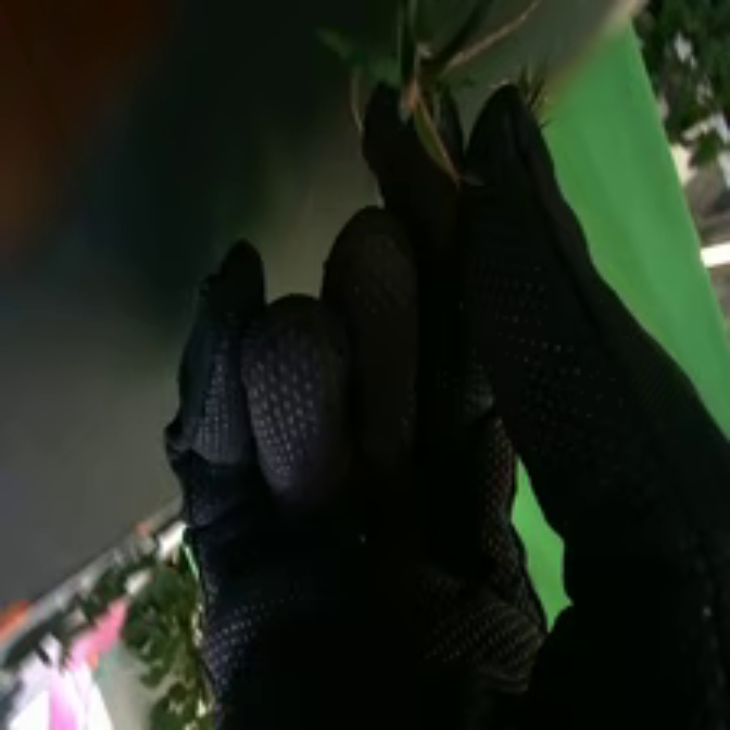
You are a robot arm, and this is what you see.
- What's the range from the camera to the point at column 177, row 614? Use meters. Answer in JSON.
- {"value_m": 2.95}
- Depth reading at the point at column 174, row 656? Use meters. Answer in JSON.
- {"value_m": 2.92}
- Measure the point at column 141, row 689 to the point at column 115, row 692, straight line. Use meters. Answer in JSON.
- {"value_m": 0.17}
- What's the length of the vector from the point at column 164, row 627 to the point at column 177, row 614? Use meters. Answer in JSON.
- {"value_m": 0.10}
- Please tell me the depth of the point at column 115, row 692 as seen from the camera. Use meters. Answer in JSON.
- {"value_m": 2.65}
